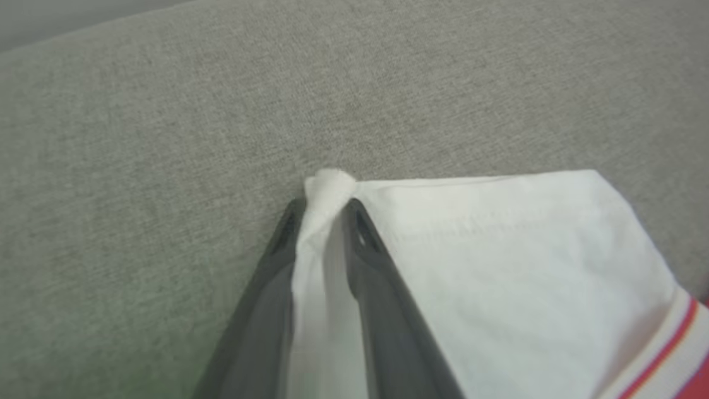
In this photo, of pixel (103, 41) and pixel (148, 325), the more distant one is pixel (103, 41).
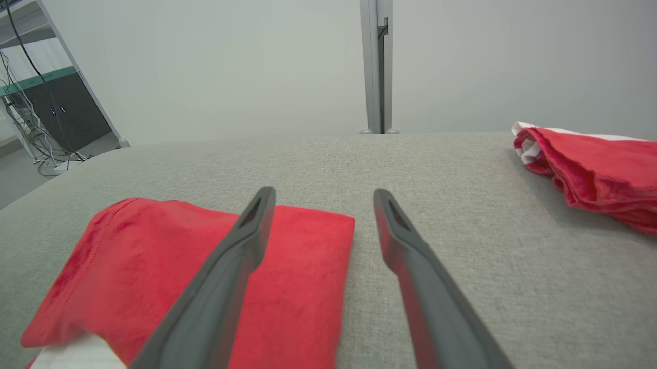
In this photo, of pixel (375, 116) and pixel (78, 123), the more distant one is pixel (78, 123).
